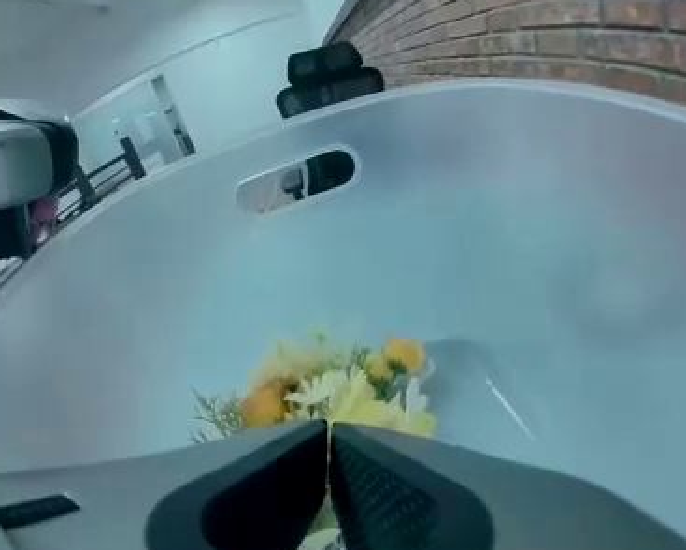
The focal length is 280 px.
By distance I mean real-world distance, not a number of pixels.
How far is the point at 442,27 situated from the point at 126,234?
1053mm

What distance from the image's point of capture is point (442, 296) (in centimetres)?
23.8

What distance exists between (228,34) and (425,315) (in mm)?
4240

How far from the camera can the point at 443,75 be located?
32.69 inches

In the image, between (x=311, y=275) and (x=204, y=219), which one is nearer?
(x=204, y=219)

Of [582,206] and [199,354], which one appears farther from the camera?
[199,354]

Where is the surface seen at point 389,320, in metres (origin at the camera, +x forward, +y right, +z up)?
(0.238, 0.040, -0.039)

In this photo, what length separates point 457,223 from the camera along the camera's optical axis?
199mm

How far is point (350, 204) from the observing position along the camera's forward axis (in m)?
0.184

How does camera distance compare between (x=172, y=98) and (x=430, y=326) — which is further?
(x=172, y=98)

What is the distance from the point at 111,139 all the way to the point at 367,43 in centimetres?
330.1

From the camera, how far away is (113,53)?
2.302 metres

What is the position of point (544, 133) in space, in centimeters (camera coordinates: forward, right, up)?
(11.2, 9.8, 6.8)

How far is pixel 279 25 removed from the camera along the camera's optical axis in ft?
9.509

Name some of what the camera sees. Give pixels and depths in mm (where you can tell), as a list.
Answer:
- basket (597, 268): 111 mm
- flowers (333, 378)

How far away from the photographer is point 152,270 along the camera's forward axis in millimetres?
153

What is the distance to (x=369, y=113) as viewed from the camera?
154 mm

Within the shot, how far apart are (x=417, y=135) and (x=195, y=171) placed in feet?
0.440
